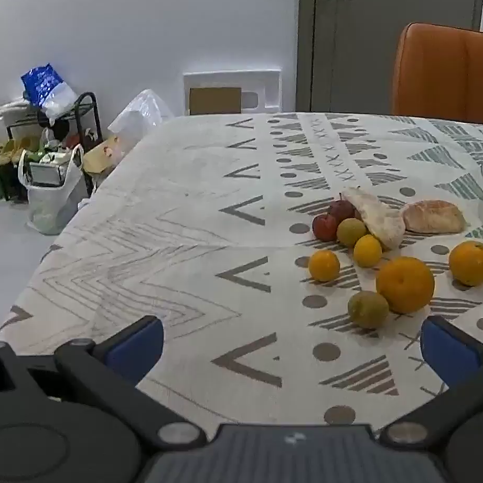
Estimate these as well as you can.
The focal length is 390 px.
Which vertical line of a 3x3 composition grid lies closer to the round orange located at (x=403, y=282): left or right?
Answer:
right
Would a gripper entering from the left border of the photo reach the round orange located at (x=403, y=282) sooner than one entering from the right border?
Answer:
no
